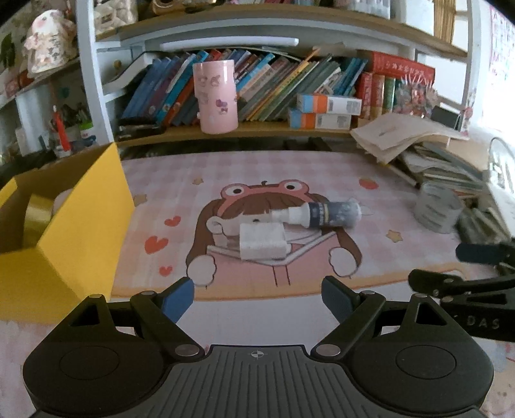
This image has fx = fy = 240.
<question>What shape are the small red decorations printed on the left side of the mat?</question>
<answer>Hearts</answer>
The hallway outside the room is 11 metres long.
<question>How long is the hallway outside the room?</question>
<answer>11 metres</answer>
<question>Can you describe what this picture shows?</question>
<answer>A robot gripper faces a desk with a cartoon-patterned mat holding a small white block and a cylindrical item, with a box at the left and a shelf of books behind.</answer>
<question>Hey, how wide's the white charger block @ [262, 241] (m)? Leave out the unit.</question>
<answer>0.052</answer>
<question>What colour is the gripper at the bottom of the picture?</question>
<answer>The gripper is black.</answer>
